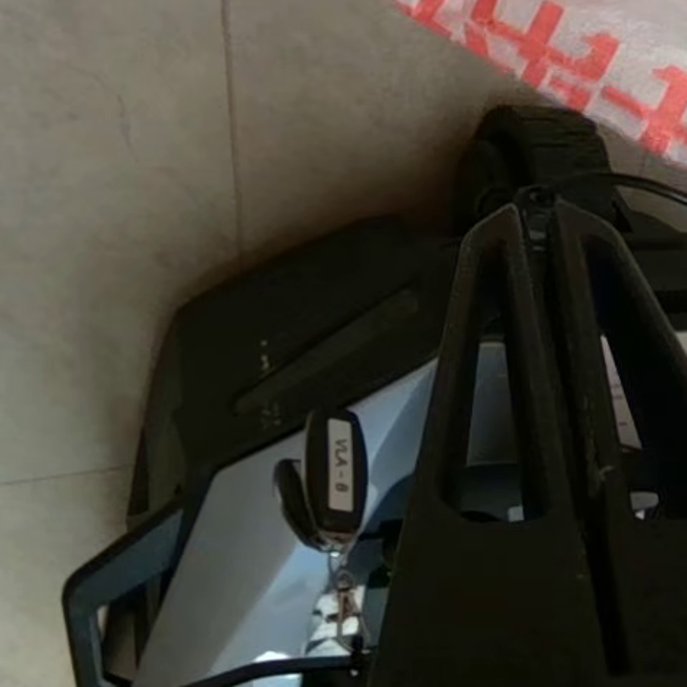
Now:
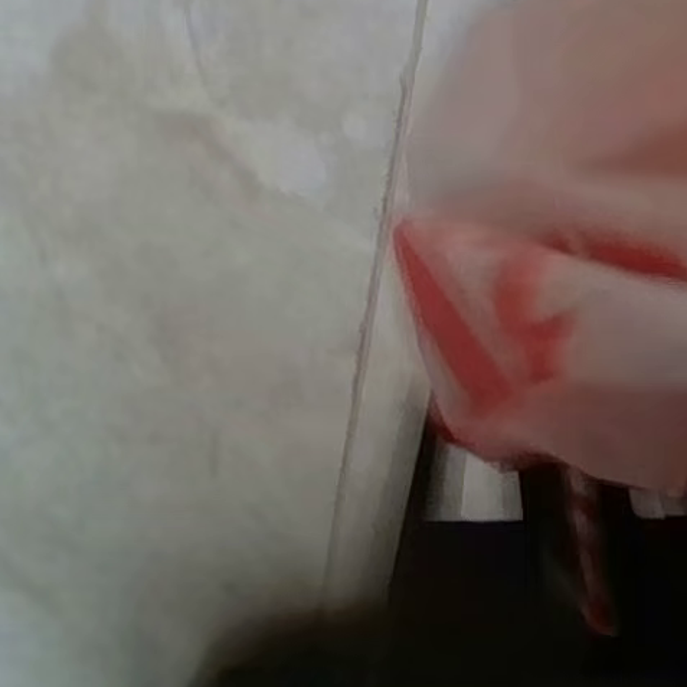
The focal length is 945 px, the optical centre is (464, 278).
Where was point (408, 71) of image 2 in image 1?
out of view
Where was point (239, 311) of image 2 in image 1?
out of view
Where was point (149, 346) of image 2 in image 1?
[50, 20]
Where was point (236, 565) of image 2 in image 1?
[165, 230]
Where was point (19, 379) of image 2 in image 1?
out of view
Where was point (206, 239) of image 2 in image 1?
out of view
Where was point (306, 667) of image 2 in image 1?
[245, 285]
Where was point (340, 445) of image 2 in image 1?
[226, 83]
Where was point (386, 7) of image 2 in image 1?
out of view
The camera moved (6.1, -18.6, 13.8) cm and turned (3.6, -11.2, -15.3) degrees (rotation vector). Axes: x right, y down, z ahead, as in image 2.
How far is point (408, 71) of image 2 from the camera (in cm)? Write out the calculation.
In image 1: out of view, so can't triangulate
Depth by eye ≈ 35.8 cm
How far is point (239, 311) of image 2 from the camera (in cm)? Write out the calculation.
In image 1: out of view, so can't triangulate
Depth by eye ≈ 42.5 cm
